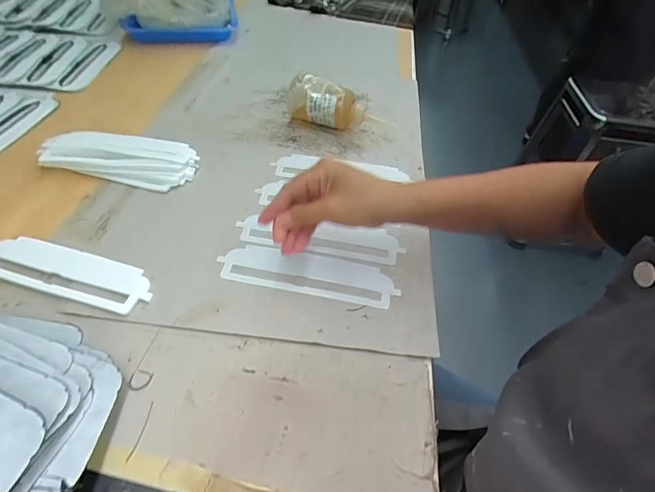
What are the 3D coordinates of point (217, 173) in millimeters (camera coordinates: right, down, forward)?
(-147, -97, 532)

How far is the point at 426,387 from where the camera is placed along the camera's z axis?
34.8 centimetres

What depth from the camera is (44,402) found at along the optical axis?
11.18 inches

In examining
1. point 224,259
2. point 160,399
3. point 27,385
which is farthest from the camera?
point 224,259

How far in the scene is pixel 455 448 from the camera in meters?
0.448

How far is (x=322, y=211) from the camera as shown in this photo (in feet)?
1.220

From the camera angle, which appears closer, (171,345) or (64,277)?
(171,345)

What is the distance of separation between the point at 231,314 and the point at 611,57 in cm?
131.6

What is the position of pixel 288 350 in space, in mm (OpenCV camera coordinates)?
(-36, 96, 368)

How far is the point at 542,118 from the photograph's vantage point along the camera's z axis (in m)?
1.324

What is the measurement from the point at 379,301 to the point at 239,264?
153 mm

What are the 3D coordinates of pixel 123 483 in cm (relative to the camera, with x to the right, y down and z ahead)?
(-14.9, 17.4, 29.3)

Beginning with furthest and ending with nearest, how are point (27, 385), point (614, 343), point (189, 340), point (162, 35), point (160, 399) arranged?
point (162, 35) → point (189, 340) → point (160, 399) → point (27, 385) → point (614, 343)

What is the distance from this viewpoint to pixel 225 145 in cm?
57.1

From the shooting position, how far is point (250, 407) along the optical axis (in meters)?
0.333

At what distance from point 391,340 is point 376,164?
0.264 metres

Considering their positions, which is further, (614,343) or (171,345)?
(171,345)

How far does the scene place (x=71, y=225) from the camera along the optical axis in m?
0.449

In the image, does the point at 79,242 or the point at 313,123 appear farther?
the point at 313,123

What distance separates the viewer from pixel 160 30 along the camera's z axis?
2.484 feet

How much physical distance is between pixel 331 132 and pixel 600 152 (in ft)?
2.997

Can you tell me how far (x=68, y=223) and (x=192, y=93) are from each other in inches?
11.08

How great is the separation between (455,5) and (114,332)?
231.6 centimetres
